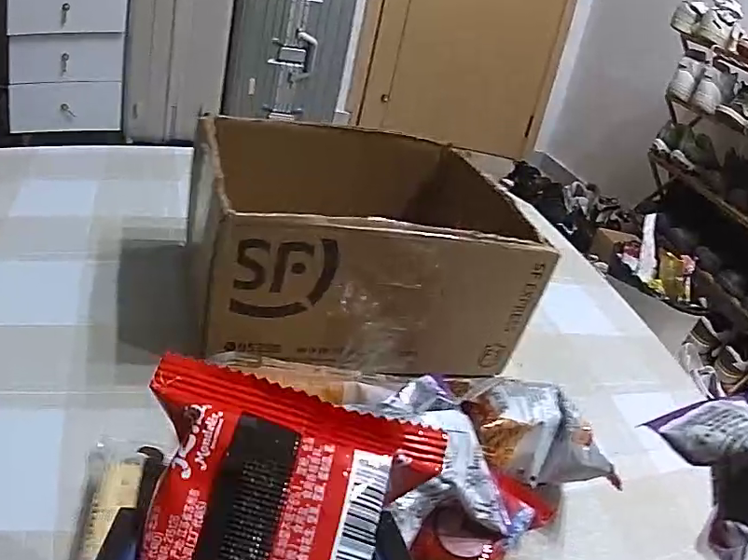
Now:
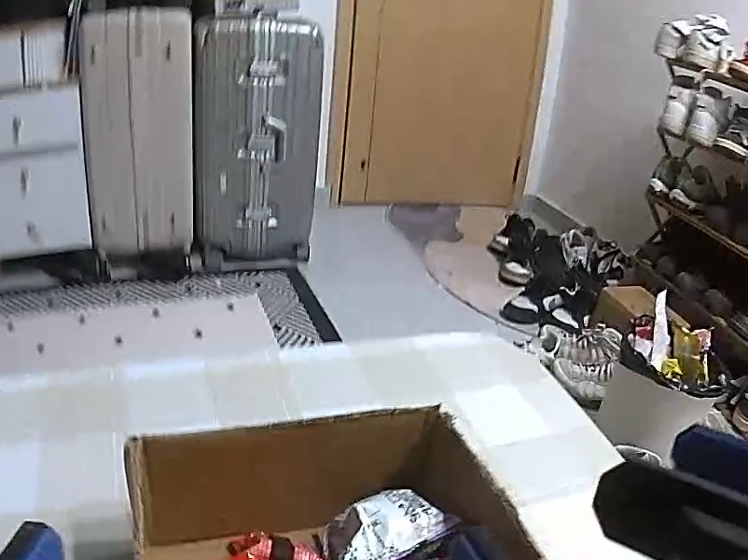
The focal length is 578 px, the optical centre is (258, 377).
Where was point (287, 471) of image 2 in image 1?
[324, 173]
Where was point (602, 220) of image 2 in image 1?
[606, 180]
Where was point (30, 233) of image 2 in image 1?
[63, 112]
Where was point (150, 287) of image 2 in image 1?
hidden
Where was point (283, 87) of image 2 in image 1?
[319, 5]
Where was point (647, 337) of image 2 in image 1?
[634, 255]
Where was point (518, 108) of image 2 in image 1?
[537, 69]
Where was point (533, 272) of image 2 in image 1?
hidden
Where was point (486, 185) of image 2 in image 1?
[497, 137]
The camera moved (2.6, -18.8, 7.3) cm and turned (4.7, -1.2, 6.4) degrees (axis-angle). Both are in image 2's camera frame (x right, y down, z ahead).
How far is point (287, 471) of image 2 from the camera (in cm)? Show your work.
In image 1: (324, 173)
Lens distortion: too large to triangulate
Estimated depth ≈ 36.4 cm
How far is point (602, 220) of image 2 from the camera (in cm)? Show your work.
In image 1: (606, 180)
Lens distortion: too large to triangulate
Estimated depth ≈ 205.4 cm
